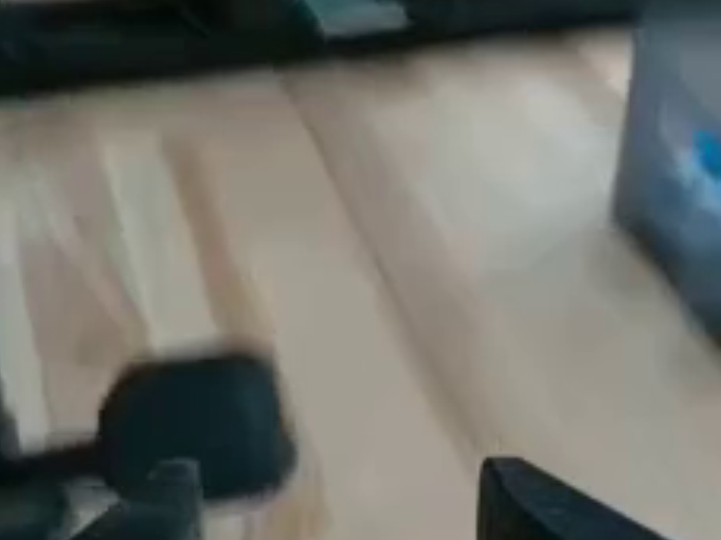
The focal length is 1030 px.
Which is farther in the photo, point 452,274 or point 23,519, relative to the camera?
point 452,274

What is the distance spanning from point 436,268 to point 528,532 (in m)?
0.34

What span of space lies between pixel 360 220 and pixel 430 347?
0.08m

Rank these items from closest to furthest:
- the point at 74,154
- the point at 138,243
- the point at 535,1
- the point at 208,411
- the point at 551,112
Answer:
the point at 208,411 < the point at 138,243 < the point at 74,154 < the point at 551,112 < the point at 535,1

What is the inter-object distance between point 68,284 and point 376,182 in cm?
14.6

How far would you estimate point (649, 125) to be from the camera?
1.397ft

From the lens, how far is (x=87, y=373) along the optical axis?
36.5 cm

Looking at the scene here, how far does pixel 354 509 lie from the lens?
33.0 cm

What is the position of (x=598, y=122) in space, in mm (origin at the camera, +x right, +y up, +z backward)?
(114, 71, -521)

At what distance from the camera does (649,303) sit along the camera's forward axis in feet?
1.38

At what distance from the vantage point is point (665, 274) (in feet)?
1.41

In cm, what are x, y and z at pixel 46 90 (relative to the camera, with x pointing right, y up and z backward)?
(-15.4, 8.8, -50.1)

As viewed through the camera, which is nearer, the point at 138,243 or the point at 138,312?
the point at 138,312

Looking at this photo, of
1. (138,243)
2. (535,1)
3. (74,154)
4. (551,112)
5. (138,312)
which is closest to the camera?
(138,312)

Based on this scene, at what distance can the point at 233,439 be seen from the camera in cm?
22.1

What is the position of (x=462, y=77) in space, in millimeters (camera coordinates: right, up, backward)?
(50, 97, -545)

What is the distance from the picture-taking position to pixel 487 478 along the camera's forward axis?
10.6 cm

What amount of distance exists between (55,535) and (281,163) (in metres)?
0.27

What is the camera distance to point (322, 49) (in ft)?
1.76

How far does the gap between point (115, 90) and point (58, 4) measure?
62 mm

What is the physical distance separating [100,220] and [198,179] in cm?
5.1

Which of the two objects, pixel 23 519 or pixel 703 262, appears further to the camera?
pixel 703 262

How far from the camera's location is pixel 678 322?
0.41m
